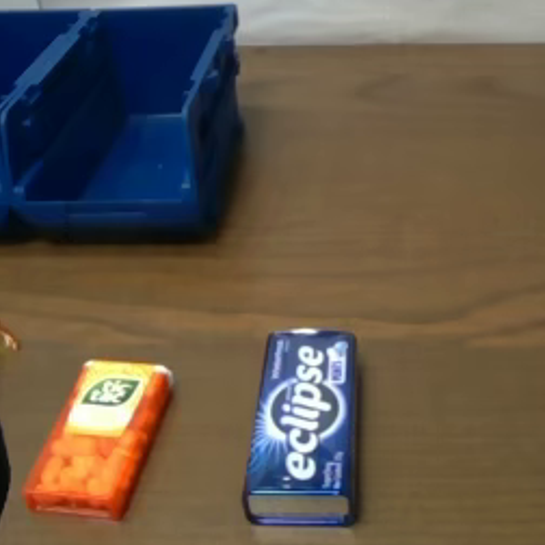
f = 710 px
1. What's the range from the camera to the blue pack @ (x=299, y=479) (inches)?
~9.8 inches
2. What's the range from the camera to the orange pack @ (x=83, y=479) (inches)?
~10.3 inches
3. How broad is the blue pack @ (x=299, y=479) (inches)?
~1.5 inches
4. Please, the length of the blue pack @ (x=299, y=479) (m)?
~0.077 metres
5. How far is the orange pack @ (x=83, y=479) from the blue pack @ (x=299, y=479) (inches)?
~3.2 inches
